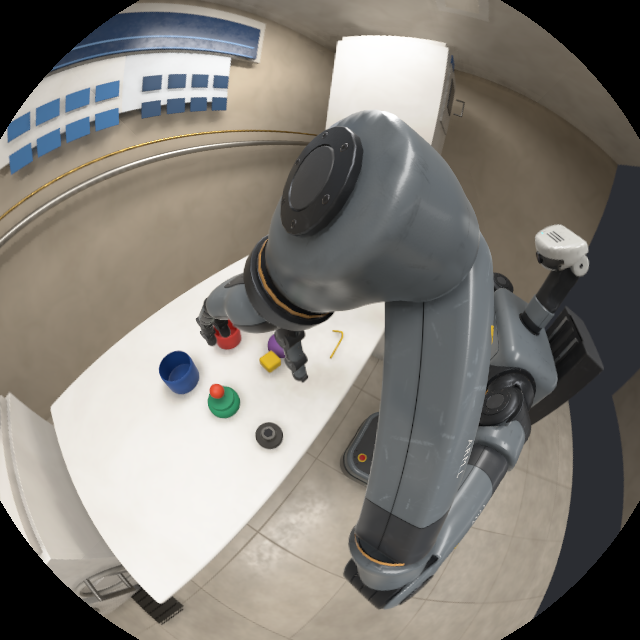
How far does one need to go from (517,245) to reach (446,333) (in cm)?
331.7

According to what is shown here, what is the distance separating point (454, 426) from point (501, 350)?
0.35 metres

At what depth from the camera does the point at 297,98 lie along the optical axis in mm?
1652

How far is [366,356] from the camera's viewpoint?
77.3 cm

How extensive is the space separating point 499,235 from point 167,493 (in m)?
3.62

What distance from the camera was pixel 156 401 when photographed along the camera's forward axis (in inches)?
21.25

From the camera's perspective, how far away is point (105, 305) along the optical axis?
3.974 ft

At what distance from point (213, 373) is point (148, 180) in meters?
1.62

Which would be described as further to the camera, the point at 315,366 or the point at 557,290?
the point at 315,366

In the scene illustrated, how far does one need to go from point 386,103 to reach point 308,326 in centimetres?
188.4

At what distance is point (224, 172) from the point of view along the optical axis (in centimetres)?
164.4

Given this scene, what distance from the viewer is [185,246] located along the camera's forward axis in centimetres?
173.2

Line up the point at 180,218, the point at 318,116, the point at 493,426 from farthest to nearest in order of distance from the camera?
the point at 318,116 > the point at 180,218 > the point at 493,426

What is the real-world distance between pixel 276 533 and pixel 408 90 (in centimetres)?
293.6

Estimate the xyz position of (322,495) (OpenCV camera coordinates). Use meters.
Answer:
(0.014, 1.018, 1.003)

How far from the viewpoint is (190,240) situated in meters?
1.75

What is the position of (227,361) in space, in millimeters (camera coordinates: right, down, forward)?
(-311, 140, 692)

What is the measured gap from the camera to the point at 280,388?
0.65 m

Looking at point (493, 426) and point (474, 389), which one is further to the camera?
point (493, 426)

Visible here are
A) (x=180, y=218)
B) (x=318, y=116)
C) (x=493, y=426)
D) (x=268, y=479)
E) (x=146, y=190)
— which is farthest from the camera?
(x=318, y=116)

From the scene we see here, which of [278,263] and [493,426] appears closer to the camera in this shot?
[278,263]

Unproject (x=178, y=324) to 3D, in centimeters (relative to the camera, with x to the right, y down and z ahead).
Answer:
(-57.4, 1.8, 77.2)

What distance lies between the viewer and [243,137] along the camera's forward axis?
1.55 meters
